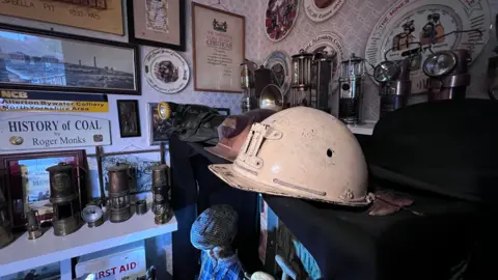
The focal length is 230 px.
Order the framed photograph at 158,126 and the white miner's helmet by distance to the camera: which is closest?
The white miner's helmet
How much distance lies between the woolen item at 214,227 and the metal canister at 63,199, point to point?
54.8 cm
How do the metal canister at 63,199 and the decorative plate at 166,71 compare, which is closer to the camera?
The metal canister
